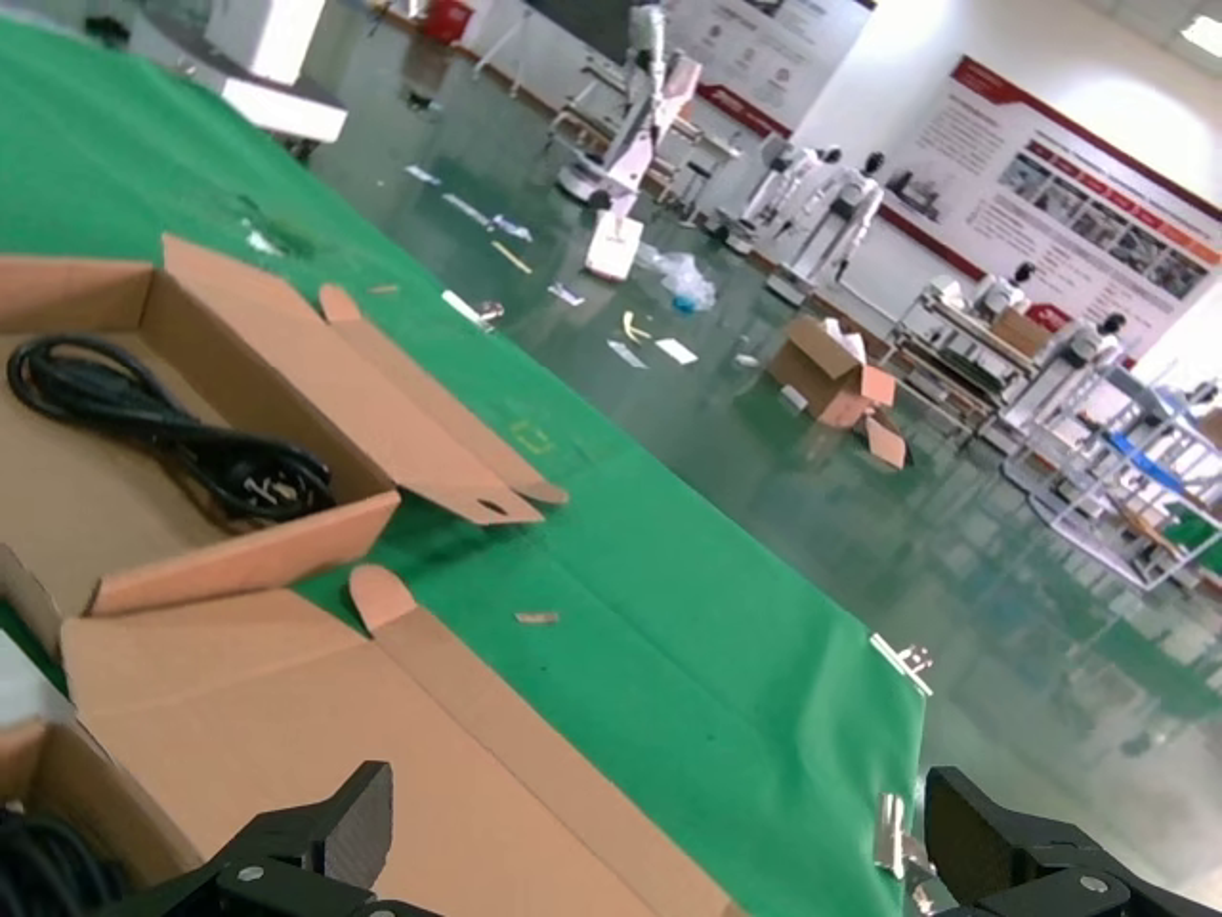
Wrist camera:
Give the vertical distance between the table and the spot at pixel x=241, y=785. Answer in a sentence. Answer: Its height is 4.4 cm.
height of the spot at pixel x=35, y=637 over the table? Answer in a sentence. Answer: Its height is 0.0 cm.
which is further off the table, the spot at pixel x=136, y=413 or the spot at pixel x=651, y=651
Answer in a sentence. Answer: It's the spot at pixel x=136, y=413.
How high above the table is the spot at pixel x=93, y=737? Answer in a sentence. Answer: It's 5.7 cm up.
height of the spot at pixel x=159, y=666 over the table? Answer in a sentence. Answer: Its height is 3.9 cm.
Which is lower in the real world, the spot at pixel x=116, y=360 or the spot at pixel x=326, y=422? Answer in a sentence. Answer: It's the spot at pixel x=116, y=360.
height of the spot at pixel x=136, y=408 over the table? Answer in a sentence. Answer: It's 2.1 cm up.
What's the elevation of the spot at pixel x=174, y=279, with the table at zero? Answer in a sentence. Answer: It's 4.9 cm up.
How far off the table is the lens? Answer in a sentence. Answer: The camera is at 30.7 cm.
